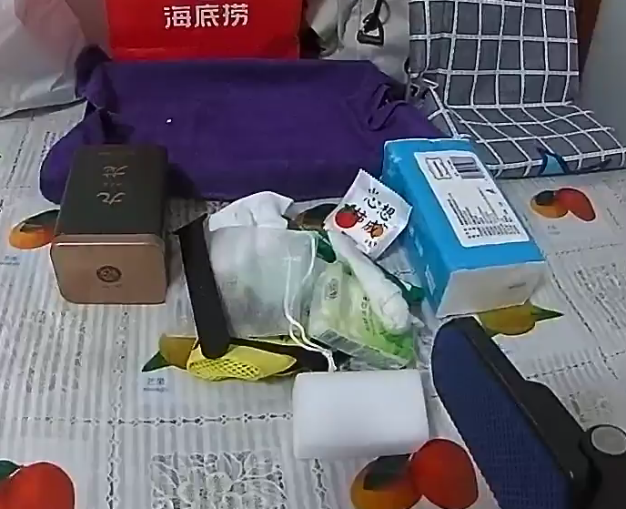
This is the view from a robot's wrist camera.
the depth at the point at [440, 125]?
approx. 0.577 meters
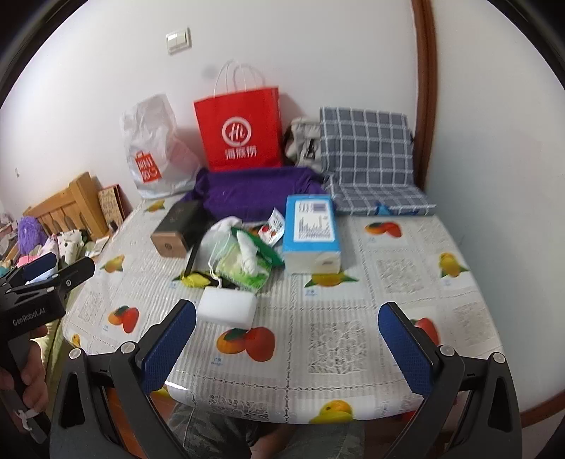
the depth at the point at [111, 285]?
approx. 0.358 meters
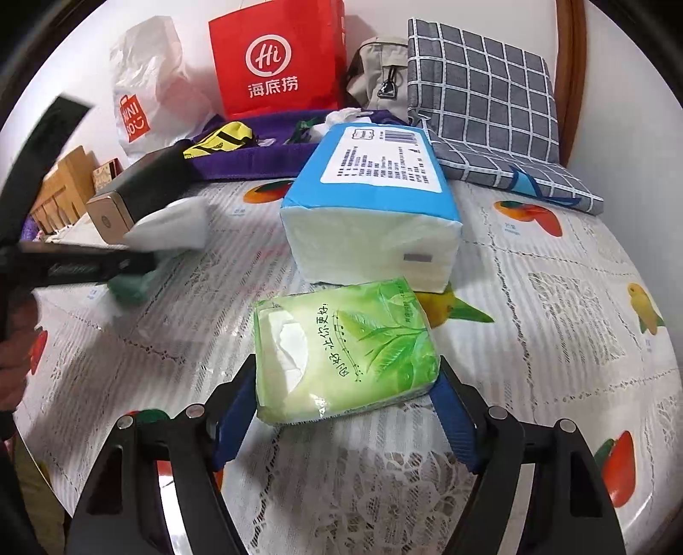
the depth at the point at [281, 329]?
approx. 0.107 meters
